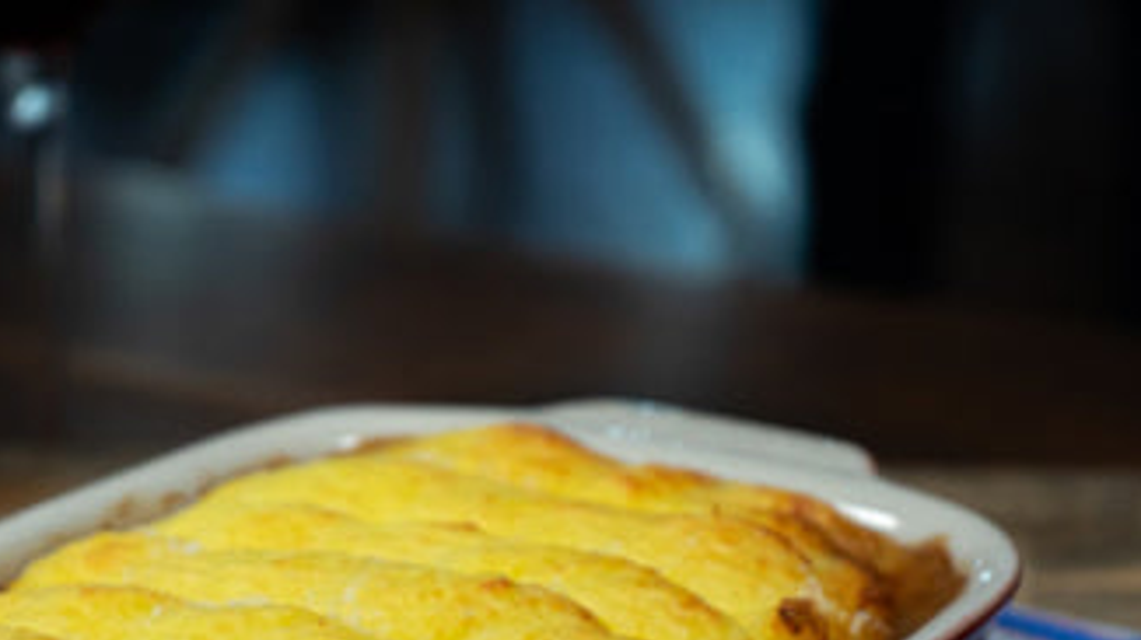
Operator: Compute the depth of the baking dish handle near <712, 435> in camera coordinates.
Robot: Around 91.0 cm.
